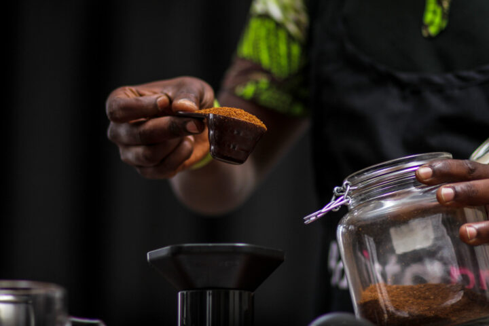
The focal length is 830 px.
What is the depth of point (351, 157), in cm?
91.9
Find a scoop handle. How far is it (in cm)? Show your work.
Position in the image: (190, 115)
Edge pixels: (173, 113), (206, 116)
Size in the image = sqrt((206 - 173)^2 + (116 - 113)^2) = 33 px
True size: about 2.7 cm
Depth = focal length * true size / size in the image = 830 * 2.7 / 33 = 67.9 cm
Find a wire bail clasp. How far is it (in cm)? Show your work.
Position in the image: (333, 203)
Edge pixels: (304, 223), (350, 187)
Size in the image = sqrt((350 - 304)^2 + (223 - 187)^2) = 58 px
True size: about 4.7 cm
Depth = focal length * true size / size in the image = 830 * 4.7 / 58 = 67.3 cm
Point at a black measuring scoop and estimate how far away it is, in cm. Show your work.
Position in the image: (229, 136)
Edge pixels: (175, 112), (254, 148)
Size in the image = sqrt((254 - 175)^2 + (148 - 112)^2) = 87 px
True size: about 6.9 cm
Depth = focal length * true size / size in the image = 830 * 6.9 / 87 = 65.8 cm
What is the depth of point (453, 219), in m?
0.612
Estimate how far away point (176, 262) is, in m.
0.607
